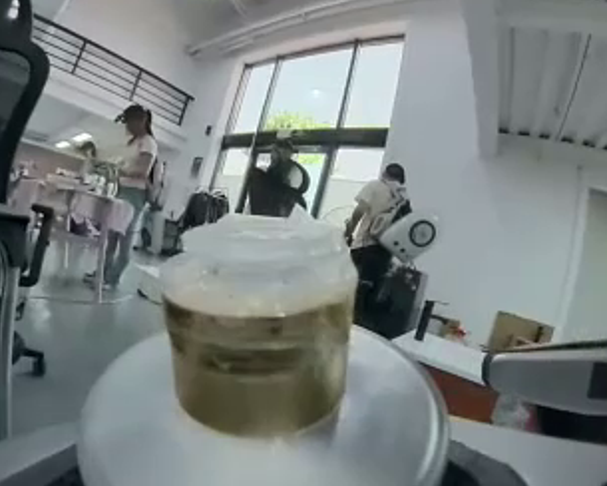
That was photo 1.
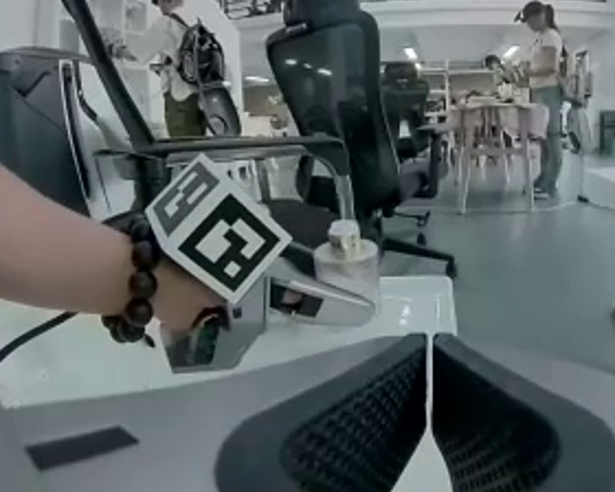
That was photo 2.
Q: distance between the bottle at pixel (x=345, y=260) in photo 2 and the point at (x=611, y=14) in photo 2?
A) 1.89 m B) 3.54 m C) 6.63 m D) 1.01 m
C
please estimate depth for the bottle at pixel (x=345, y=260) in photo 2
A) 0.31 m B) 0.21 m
A
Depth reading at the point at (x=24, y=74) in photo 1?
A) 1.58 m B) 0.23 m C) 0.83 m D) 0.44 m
D
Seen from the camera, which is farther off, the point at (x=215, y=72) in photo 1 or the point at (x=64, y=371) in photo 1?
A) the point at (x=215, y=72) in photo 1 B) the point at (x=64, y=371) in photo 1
A
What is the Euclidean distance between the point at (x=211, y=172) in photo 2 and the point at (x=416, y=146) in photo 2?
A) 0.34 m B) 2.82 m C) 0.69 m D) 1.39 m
B
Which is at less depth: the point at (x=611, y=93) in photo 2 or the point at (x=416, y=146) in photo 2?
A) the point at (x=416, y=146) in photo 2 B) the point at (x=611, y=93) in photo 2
A
